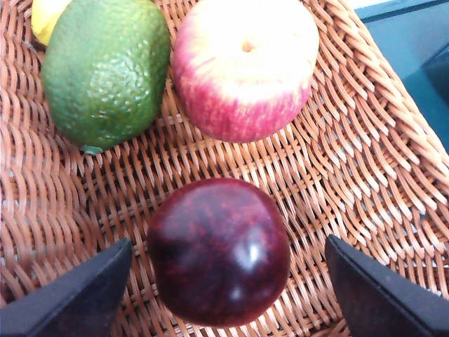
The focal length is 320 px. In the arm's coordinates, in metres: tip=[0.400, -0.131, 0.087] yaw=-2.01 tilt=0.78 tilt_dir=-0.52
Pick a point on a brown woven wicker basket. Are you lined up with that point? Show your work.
Brown woven wicker basket: at (365, 175)
Where the gripper would land if lowered vertically: (232, 245)
Gap right in the image ≈ 0.072 m
Gap up in the image ≈ 0.042 m
Image right, in the arm's axes = (cos(yaw), sin(yaw)) = (cos(-2.01), sin(-2.01)) = (-0.425, -0.905)
Image up, in the arm's axes = (-sin(yaw), cos(yaw)) = (0.905, -0.425)
Move = gap right × image right + gap up × image up = 0.072 × (-0.425, -0.905) + 0.042 × (0.905, -0.425) = (0.007, -0.083) m
Goal = tip + move = (0.400, -0.131) + (0.007, -0.083) = (0.407, -0.214) m
Length of the move = √(0.007² + (-0.083)²) = 0.083 m
Lined up (within 0.02 m)? 0.083 ≥ 0.02, so no
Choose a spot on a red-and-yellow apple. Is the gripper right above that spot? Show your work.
Red-and-yellow apple: at (245, 67)
Where the gripper would land if lowered vertically: (232, 245)
Gap right in the image ≈ 0.005 m
Gap up in the image ≈ 0.070 m
Image right, in the arm's axes = (cos(yaw), sin(yaw)) = (cos(-2.01), sin(-2.01)) = (-0.425, -0.905)
Image up, in the arm's axes = (-sin(yaw), cos(yaw)) = (0.905, -0.425)
Move = gap right × image right + gap up × image up = 0.005 × (-0.425, -0.905) + 0.070 × (0.905, -0.425) = (0.061, -0.034) m
Goal = tip + move = (0.400, -0.131) + (0.061, -0.034) = (0.461, -0.165) m
Length of the move = √(0.061² + (-0.034)²) = 0.070 m
Lined up (within 0.02 m)? 0.070 ≥ 0.02, so no
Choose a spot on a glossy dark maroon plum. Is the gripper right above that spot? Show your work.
Glossy dark maroon plum: at (219, 252)
Where the gripper would land if lowered vertically: (232, 245)
Gap right in the image ≈ -0.005 m
Gap up in the image ≈ -0.005 m
Image right, in the arm's axes = (cos(yaw), sin(yaw)) = (cos(-2.01), sin(-2.01)) = (-0.425, -0.905)
Image up, in the arm's axes = (-sin(yaw), cos(yaw)) = (0.905, -0.425)
Move = gap right × image right + gap up × image up = -0.005 × (-0.425, -0.905) + (-0.005) × (0.905, -0.425) = (-0.002, 0.007) m
Goal = tip + move = (0.400, -0.131) + (-0.002, 0.007) = (0.398, -0.124) m
Length of the move = √((-0.002)² + 0.007²) = 0.007 m
Lined up (within 0.02 m)? 0.007 < 0.02, so yes
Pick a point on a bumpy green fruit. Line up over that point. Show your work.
Bumpy green fruit: at (106, 69)
Where the gripper would land if lowered vertically: (232, 245)
Gap right in the image ≈ -0.055 m
Gap up in the image ≈ 0.073 m
Image right, in the arm's axes = (cos(yaw), sin(yaw)) = (cos(-2.01), sin(-2.01)) = (-0.425, -0.905)
Image up, in the arm's axes = (-sin(yaw), cos(yaw)) = (0.905, -0.425)
Move = gap right × image right + gap up × image up = -0.055 × (-0.425, -0.905) + 0.073 × (0.905, -0.425) = (0.089, 0.019) m
Goal = tip + move = (0.400, -0.131) + (0.089, 0.019) = (0.489, -0.112) m
Length of the move = √(0.089² + 0.019²) = 0.091 m
Lined up before the move (within 0.02 m)? 0.091 ≥ 0.02, so no
